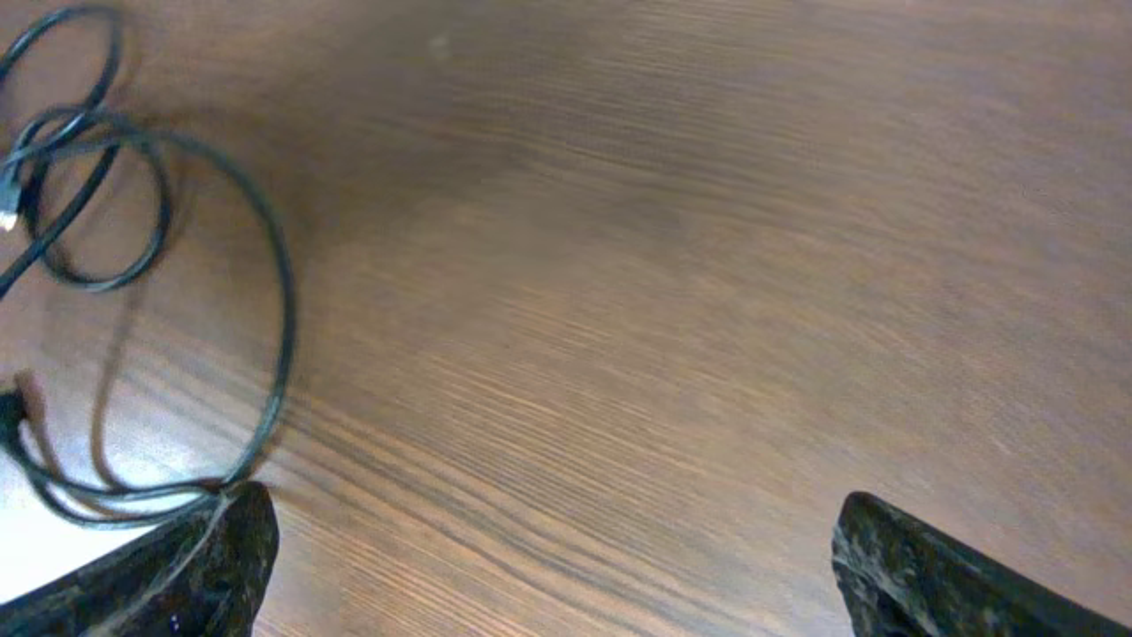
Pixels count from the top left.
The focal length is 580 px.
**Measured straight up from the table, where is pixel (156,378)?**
0.0 in.

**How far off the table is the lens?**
9.4 in.

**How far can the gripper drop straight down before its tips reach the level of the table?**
5.6 in.

